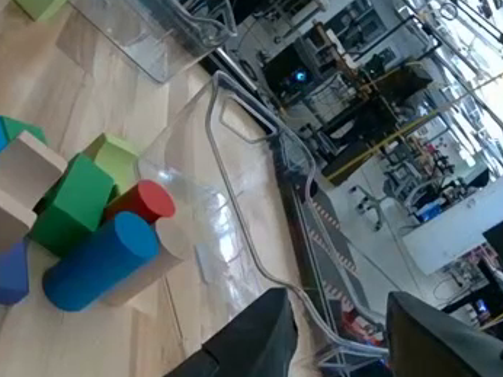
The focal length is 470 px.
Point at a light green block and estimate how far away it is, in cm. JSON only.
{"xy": [42, 0], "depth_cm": 39.9}
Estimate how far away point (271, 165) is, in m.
0.761
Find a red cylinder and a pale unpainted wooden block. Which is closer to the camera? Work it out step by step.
Red cylinder: pixel (146, 198), depth ~ 28.5 cm
Pale unpainted wooden block: pixel (25, 169), depth ~ 24.7 cm
Comparison: 24.7 < 28.5
Closer to the camera: pale unpainted wooden block
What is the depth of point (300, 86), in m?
4.544
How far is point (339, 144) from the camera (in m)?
4.527
